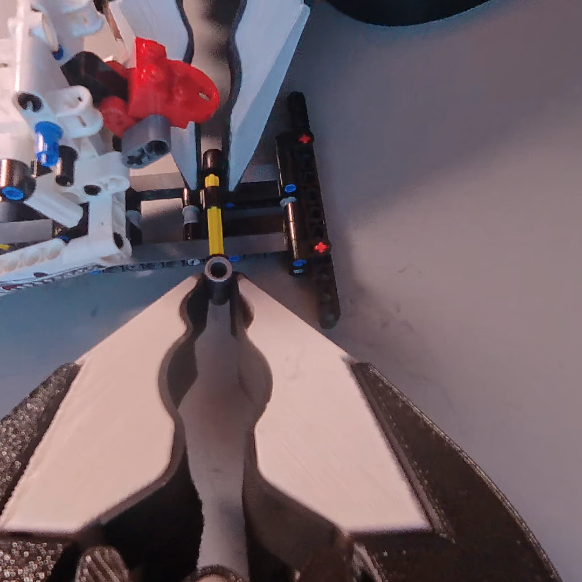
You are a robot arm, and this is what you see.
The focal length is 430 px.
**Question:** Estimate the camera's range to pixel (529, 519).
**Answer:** approximately 0.143 metres

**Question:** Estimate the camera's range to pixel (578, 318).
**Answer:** approximately 0.168 metres

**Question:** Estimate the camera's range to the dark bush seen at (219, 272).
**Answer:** approximately 0.130 metres

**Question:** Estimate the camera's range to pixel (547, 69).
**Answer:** approximately 0.210 metres

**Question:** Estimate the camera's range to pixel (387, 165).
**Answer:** approximately 0.194 metres

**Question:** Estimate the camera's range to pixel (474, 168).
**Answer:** approximately 0.193 metres

